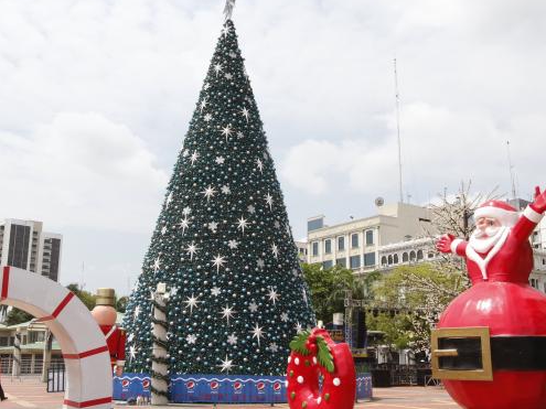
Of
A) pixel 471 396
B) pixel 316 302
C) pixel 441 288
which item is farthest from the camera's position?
pixel 316 302

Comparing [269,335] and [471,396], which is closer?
[471,396]

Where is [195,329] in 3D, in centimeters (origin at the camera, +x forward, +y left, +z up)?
(1806, 226, -365)

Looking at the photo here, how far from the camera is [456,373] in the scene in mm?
7948

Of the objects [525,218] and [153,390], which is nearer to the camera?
[525,218]

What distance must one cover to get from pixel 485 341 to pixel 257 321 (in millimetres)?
11053

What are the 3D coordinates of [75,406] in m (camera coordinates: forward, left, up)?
(14.88, 4.76, -4.87)

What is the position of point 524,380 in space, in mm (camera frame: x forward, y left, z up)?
(7551, -3097, -2174)

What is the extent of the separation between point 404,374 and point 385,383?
2442mm

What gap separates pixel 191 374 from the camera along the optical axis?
17.9m

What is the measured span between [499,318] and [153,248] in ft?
45.4

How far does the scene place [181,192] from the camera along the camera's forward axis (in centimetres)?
1991

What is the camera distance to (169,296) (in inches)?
731

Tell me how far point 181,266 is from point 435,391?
16219 mm

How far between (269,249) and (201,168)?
345 centimetres

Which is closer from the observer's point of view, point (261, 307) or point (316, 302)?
point (261, 307)

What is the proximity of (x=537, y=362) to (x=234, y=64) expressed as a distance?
15.9 m

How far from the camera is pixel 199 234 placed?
1911cm

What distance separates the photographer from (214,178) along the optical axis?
64.6ft

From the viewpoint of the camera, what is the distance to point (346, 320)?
3204 cm

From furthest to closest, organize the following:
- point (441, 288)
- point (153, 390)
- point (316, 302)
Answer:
point (316, 302) → point (441, 288) → point (153, 390)

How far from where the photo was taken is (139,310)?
1916 centimetres

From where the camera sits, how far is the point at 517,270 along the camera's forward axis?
837 cm
